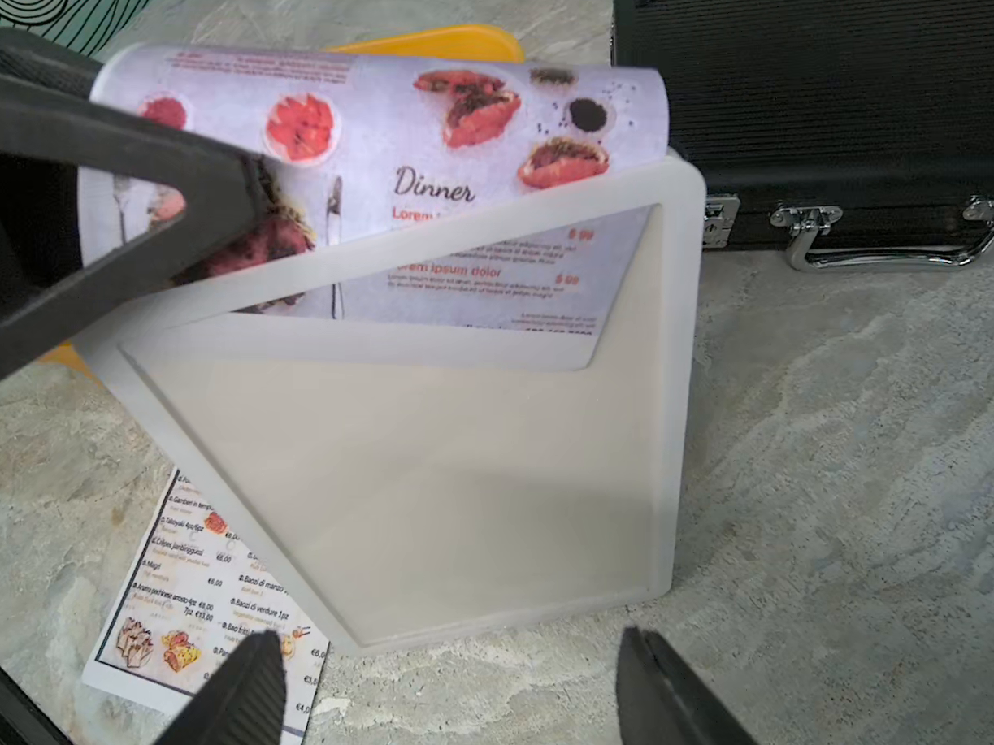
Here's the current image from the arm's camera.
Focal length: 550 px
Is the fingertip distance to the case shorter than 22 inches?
Yes.
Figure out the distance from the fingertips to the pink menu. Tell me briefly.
roughly 4.2 inches
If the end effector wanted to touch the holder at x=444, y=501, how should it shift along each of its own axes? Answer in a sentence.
Shift 0.1 inches to the right, 1.9 inches down and 3.7 inches forward.
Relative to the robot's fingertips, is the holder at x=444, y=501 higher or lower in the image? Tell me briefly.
The holder at x=444, y=501 is higher in the image.
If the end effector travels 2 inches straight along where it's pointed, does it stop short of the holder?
Yes.
